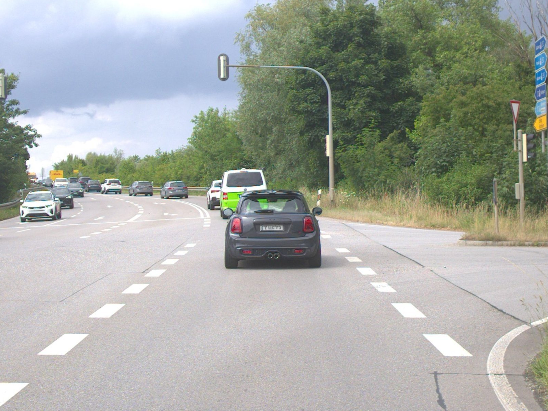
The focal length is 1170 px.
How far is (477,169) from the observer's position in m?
41.3

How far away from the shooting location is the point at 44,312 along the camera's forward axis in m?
14.3

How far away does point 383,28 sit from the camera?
198 ft

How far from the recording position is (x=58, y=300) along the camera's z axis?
51.6ft

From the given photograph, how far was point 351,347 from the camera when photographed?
11.2 meters

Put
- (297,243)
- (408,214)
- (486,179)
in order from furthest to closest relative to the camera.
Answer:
(408,214), (486,179), (297,243)

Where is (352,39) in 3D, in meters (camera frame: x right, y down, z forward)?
(4.03, -8.41, 60.06)

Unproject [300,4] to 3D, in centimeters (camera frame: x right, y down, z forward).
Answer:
(162, -1221, 7192)

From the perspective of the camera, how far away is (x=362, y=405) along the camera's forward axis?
27.4 feet

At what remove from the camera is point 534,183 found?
36105 mm

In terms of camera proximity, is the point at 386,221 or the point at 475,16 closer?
the point at 386,221

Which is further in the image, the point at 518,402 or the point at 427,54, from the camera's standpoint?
the point at 427,54

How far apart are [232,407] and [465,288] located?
9678mm

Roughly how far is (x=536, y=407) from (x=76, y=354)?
4.39m

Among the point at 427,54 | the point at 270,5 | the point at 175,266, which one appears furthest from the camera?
the point at 270,5

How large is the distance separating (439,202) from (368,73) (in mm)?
19399

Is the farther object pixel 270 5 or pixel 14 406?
pixel 270 5

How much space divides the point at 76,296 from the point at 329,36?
4638cm

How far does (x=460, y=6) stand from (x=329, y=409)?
64.8m

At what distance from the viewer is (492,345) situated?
37.2 feet

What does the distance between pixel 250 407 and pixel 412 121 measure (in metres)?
51.0

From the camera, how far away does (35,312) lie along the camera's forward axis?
14173 millimetres

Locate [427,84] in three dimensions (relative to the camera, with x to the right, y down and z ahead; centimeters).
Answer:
(764, -597, 5826)
